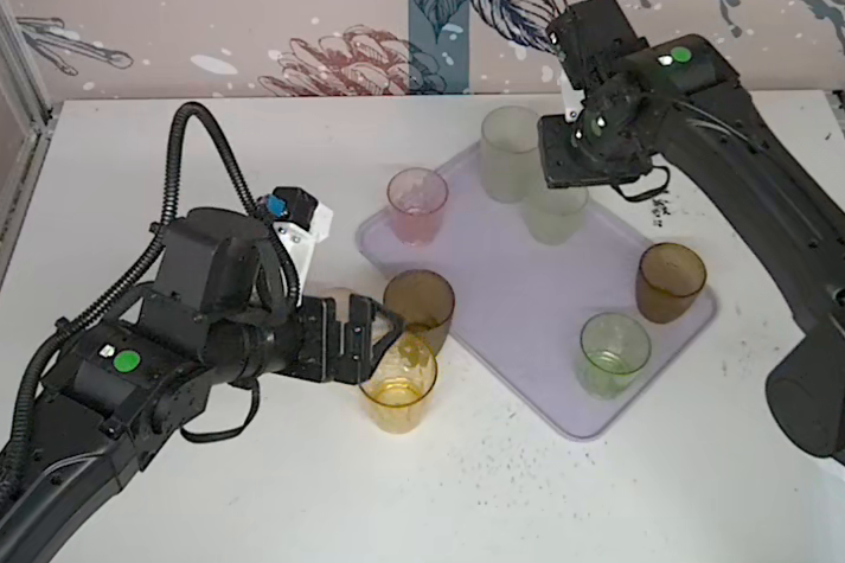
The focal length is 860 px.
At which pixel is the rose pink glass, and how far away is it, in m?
(415, 197), 1.082 m
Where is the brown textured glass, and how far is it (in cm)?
(671, 275), 99.6 cm
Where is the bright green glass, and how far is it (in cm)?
(613, 352), 96.3 cm
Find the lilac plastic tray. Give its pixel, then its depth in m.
(520, 292), 1.005 m
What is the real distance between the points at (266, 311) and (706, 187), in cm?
33.9
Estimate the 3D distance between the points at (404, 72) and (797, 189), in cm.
73.1
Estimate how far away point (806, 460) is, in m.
0.579
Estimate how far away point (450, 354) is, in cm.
98.0
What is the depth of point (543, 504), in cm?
87.0
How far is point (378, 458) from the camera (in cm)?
90.6
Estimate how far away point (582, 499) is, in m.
0.877
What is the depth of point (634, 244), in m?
1.075
